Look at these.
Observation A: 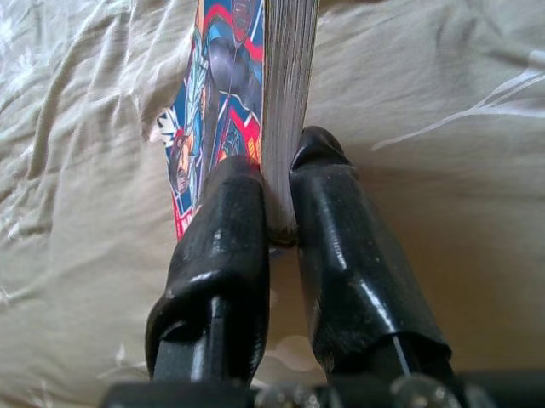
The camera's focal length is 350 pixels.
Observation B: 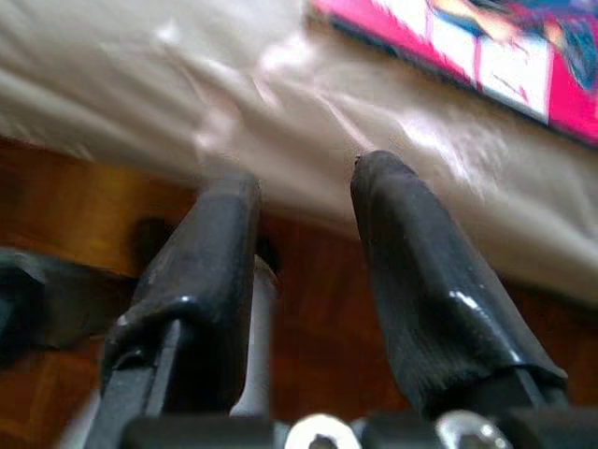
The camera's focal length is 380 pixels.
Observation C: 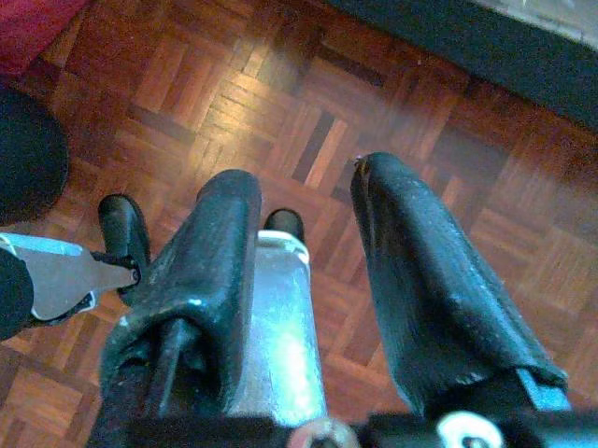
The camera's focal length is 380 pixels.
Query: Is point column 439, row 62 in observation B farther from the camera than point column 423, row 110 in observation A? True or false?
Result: true
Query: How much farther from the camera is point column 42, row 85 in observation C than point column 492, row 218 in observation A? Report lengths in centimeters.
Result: 46.5 cm
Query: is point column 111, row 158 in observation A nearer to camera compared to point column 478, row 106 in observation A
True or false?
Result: false
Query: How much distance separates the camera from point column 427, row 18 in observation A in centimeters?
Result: approx. 19.7 cm
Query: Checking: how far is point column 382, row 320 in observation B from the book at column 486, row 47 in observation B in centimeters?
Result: approx. 21.7 cm
